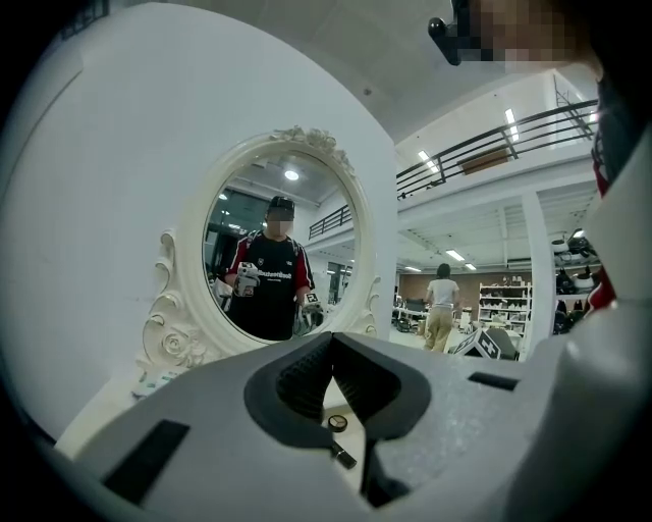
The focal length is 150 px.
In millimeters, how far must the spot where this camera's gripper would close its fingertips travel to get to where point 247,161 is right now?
441

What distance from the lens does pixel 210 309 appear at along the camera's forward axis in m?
0.273

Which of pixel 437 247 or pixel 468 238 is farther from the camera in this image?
pixel 437 247

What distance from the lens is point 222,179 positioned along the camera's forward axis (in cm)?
30.5

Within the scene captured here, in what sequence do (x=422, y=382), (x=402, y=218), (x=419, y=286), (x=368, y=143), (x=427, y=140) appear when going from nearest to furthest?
1. (x=422, y=382)
2. (x=368, y=143)
3. (x=402, y=218)
4. (x=427, y=140)
5. (x=419, y=286)

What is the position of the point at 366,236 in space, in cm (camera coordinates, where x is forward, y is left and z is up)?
(52.5, -13.3, 8.1)

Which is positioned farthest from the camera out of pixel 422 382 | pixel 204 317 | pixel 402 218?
pixel 402 218

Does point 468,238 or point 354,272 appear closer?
point 354,272

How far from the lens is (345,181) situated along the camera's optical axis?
19.43 inches

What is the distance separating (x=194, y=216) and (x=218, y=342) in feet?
0.911

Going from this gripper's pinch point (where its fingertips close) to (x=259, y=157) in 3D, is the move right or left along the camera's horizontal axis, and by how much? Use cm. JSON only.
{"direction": "left", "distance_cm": 19.6}

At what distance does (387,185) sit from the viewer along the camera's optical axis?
2.200ft

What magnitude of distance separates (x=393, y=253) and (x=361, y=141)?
0.528m

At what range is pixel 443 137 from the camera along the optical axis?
10.012ft

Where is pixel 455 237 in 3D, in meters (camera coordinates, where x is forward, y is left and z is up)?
(3.150, -3.162, 0.548)

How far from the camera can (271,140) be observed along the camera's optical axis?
35.0cm

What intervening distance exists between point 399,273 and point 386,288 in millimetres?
5418

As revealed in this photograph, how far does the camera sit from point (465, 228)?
8.536 ft

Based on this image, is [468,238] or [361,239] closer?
[361,239]

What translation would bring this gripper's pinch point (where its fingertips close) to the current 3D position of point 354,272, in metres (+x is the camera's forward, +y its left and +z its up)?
(0.407, -0.080, 0.007)

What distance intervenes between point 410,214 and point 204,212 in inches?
121.46

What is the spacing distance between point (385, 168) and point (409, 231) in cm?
323.8

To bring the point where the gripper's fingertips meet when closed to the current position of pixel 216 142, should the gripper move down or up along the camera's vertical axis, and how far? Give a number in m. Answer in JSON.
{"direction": "up", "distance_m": 0.349}

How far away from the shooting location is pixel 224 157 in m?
0.292

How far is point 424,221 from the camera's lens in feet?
8.435

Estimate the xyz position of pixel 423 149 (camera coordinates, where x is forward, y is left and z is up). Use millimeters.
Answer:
(3793, -3009, 3476)

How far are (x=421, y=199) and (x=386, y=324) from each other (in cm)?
265.0
